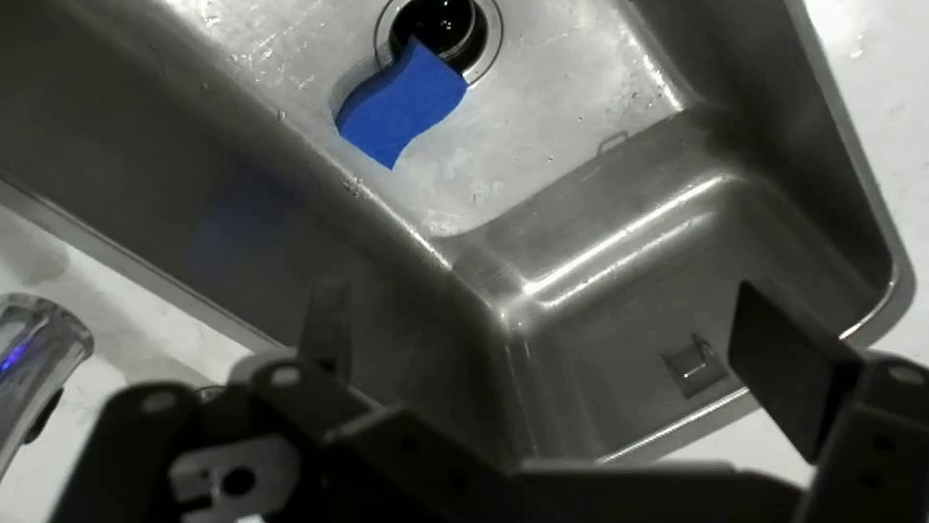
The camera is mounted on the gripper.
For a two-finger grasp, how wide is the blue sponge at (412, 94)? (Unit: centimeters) 7 cm
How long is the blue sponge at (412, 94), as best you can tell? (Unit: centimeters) 11 cm
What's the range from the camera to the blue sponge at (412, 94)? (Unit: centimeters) 65 cm
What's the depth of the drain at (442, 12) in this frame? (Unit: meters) 0.63 m
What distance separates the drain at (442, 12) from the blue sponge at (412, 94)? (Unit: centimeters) 8 cm
